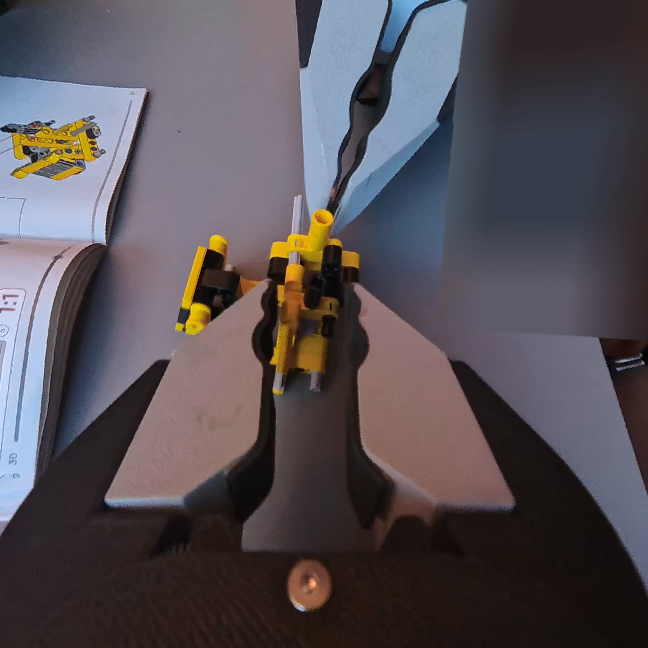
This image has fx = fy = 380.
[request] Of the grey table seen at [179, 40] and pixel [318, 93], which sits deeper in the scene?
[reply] the grey table seen at [179, 40]
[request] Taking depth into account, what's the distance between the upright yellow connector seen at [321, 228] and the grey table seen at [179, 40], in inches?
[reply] 8.9 in
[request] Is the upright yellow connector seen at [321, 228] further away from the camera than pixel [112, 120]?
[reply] no
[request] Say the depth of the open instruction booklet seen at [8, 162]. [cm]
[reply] 19.3 cm
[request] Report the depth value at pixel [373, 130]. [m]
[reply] 0.152 m
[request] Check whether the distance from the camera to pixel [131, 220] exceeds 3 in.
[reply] yes
